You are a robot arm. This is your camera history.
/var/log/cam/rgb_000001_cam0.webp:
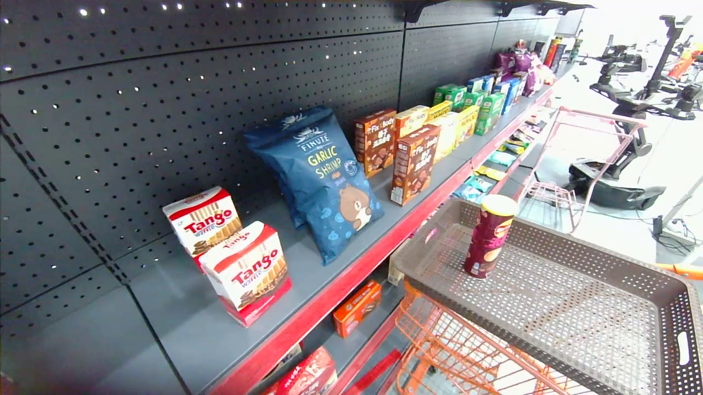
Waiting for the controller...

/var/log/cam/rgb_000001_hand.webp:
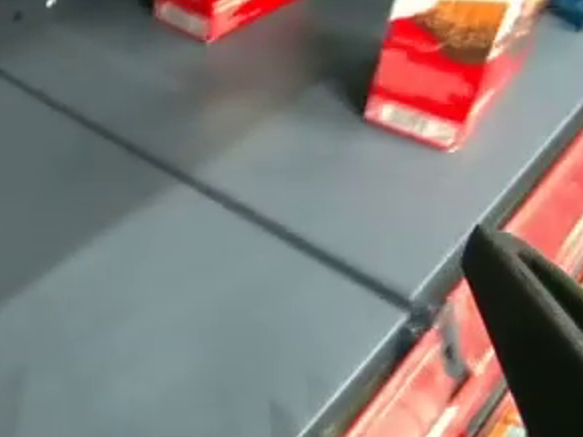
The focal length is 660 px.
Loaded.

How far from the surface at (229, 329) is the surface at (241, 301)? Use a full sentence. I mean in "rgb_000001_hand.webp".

Going straight from the surface at (241, 301) to the surface at (229, 329) covers 1.5 centimeters.

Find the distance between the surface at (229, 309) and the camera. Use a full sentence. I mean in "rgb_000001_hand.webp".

The surface at (229, 309) appears at a camera distance of 25.7 centimeters.

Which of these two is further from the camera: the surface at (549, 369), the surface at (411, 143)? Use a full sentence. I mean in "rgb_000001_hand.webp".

Between the surface at (549, 369) and the surface at (411, 143), the greater distance from the camera belongs to the surface at (411, 143).

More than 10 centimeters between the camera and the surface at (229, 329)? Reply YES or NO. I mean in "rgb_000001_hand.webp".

YES

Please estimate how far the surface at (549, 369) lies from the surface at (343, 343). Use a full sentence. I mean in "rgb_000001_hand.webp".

The actual distance between the surface at (549, 369) and the surface at (343, 343) is close to 15.3 centimeters.

